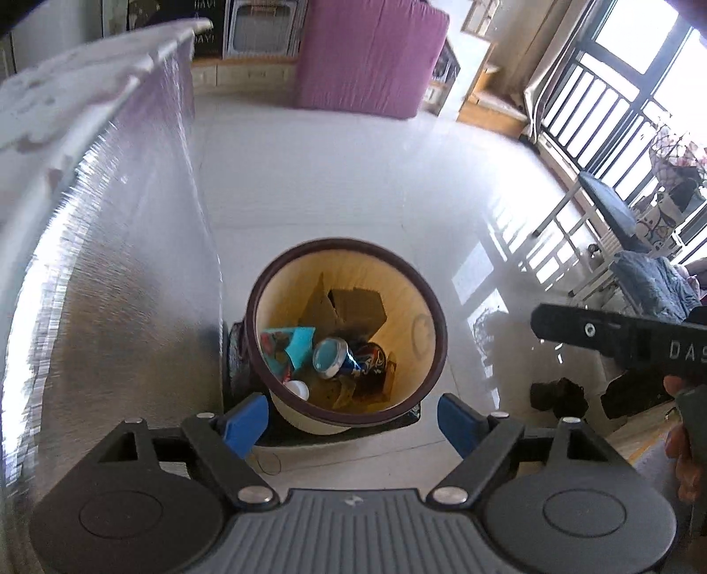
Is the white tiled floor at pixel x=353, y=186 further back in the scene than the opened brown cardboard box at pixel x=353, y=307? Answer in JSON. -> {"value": true}
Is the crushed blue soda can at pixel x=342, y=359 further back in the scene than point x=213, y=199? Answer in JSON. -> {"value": false}
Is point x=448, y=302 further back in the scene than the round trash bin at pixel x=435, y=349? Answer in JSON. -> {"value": true}
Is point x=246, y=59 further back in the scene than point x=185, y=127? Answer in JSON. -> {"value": true}
